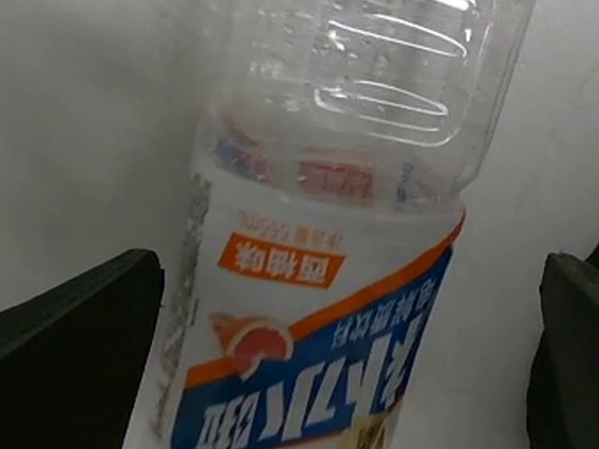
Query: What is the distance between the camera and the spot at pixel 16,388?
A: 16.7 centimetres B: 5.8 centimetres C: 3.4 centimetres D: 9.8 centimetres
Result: D
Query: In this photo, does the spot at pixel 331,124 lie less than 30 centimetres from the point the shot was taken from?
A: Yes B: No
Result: A
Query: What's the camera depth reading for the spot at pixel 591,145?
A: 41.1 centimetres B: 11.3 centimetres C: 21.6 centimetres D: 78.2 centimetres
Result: C
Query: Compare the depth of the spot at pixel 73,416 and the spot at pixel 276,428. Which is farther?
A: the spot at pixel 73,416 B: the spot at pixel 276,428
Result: B
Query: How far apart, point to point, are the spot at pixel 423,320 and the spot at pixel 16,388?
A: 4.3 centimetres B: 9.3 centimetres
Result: B
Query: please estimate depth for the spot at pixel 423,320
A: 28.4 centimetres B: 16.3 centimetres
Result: B
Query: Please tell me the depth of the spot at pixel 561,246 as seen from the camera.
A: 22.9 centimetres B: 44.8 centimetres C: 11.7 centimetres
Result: A
